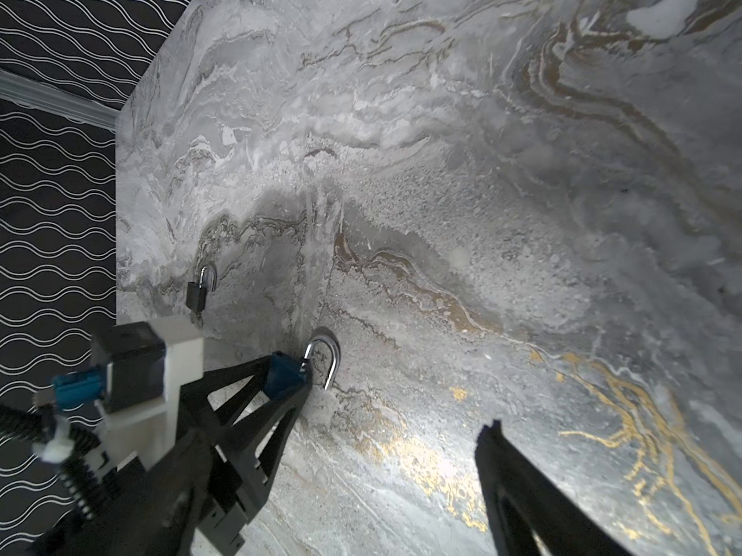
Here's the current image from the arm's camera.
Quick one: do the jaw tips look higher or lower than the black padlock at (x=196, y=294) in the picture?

lower

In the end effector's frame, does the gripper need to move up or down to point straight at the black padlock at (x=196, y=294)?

down

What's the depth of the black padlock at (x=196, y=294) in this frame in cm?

38.5

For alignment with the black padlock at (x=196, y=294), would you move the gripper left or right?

left

